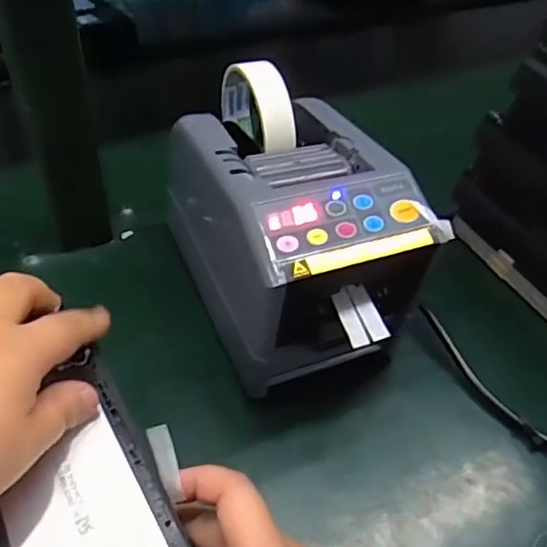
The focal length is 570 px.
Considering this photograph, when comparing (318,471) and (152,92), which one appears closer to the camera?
(318,471)

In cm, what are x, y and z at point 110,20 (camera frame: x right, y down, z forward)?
(-23.0, -35.6, 80.7)

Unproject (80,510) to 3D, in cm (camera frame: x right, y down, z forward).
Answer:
(-8.0, 9.9, 23.8)

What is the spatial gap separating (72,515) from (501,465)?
0.809 feet

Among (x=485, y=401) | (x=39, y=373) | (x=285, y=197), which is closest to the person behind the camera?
(x=39, y=373)

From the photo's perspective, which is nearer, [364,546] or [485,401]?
[364,546]

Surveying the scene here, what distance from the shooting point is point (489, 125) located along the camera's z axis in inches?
17.46

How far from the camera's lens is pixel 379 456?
348 millimetres

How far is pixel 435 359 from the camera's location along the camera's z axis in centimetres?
40.5

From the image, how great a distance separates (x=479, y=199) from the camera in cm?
47.2

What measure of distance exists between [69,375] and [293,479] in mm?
143

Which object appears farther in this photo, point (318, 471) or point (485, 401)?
point (485, 401)

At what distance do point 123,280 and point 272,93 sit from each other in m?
0.179

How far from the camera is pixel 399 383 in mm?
392

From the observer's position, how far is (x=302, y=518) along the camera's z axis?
31.6 centimetres

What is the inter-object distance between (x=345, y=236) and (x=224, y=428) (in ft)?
0.469

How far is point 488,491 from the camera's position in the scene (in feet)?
1.099

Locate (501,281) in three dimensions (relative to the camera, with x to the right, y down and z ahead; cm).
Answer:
(18.7, 0.7, 46.9)

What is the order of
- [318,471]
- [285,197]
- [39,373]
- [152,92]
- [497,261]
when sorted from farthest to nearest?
[152,92]
[497,261]
[318,471]
[285,197]
[39,373]

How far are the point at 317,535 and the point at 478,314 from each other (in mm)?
258

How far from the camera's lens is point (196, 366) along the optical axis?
1.242 ft

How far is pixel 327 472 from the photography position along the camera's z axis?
33.9 cm

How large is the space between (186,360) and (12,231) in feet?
0.719
